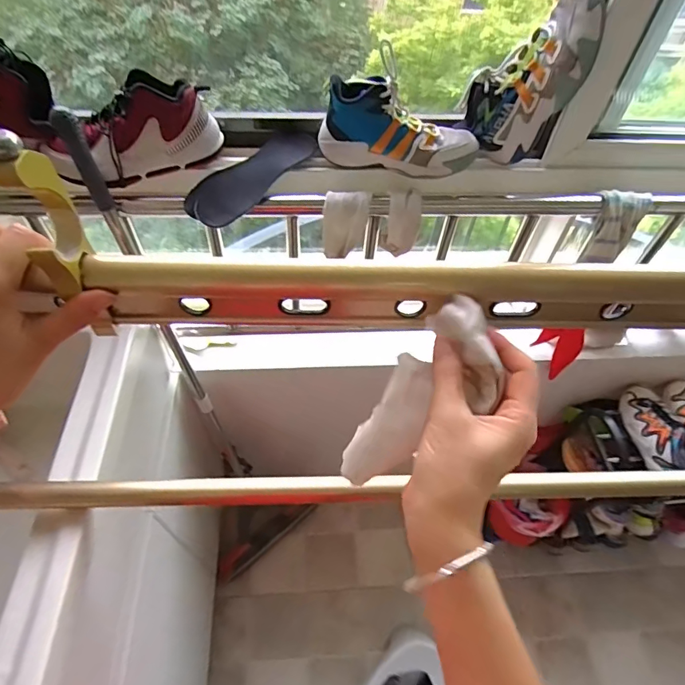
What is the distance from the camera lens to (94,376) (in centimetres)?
62.9

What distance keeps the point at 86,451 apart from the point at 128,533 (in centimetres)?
16.8

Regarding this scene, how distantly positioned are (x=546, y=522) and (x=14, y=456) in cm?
112.1

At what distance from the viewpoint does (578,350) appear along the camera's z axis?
987mm

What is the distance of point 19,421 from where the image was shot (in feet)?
2.277

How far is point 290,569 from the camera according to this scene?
1282mm

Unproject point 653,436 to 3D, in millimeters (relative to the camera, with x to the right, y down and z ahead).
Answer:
(669, 203, 984)

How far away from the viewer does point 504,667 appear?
237 mm

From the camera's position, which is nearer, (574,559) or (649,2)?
(649,2)

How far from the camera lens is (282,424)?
1167 mm

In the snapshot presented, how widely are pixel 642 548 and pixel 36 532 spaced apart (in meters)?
1.533

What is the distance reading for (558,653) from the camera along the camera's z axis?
1269 millimetres

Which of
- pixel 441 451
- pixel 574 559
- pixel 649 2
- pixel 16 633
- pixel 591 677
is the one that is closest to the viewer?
pixel 441 451

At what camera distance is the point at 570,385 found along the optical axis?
1127 mm

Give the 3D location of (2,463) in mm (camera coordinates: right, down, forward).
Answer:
(-524, 186, 703)

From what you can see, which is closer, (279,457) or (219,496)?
(219,496)

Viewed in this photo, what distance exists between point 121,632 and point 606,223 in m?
0.943

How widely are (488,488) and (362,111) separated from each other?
0.578 m

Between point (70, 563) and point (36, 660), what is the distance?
83mm

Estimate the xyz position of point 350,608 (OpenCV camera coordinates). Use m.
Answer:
(0.023, 0.723, 1.241)

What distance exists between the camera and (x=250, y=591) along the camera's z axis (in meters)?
1.255

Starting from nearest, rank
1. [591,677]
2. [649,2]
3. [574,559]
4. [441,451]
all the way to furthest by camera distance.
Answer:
1. [441,451]
2. [649,2]
3. [591,677]
4. [574,559]

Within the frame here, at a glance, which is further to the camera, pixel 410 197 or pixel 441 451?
pixel 410 197
